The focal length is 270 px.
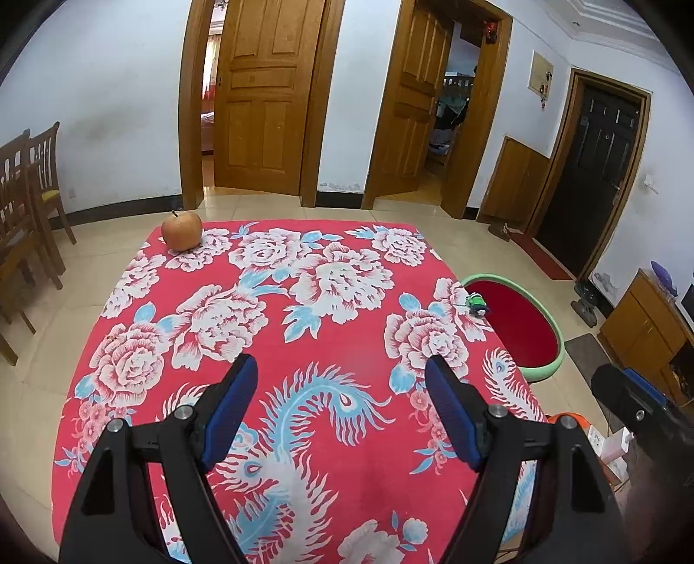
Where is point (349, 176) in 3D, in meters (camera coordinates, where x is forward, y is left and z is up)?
(1.801, -0.039, 0.796)

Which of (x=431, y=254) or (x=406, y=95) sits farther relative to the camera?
(x=406, y=95)

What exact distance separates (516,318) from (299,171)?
1818 millimetres

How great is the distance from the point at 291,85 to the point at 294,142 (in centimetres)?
45.4

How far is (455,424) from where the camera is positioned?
7.6cm

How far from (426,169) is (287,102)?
233.7 cm

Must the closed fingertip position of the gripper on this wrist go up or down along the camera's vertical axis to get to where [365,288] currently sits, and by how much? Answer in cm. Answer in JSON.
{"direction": "up", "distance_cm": 3.3}

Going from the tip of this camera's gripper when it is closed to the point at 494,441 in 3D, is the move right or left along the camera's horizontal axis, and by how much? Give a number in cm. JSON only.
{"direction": "right", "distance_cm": 4.4}

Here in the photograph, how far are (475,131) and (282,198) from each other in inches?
66.49

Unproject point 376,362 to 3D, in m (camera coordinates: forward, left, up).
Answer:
(0.277, -0.035, -0.081)

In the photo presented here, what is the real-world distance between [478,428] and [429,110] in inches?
105.64

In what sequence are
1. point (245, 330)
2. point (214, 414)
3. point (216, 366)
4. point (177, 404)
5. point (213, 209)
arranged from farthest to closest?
point (213, 209) > point (245, 330) > point (216, 366) > point (177, 404) > point (214, 414)

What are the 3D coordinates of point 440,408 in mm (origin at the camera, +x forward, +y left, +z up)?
(93, -38, -48)

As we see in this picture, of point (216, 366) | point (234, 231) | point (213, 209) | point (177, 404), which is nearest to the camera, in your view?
point (177, 404)

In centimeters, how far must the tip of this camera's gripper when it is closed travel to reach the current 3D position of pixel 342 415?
12.5

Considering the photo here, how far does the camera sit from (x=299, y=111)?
5.184 feet

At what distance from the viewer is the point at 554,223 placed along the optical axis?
2.08 metres

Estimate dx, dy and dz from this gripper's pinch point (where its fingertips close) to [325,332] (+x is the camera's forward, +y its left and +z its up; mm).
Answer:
(172, 20, -17)

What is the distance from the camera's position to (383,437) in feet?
0.69

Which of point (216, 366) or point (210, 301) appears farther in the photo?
point (210, 301)

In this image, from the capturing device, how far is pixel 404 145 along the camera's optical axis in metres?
2.09

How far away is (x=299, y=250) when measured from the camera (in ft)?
1.39

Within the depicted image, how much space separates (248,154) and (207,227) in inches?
68.48

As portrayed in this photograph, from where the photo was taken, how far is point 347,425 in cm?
21.7

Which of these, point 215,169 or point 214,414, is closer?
point 214,414

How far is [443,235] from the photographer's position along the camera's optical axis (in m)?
1.88

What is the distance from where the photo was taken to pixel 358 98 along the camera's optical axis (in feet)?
4.65
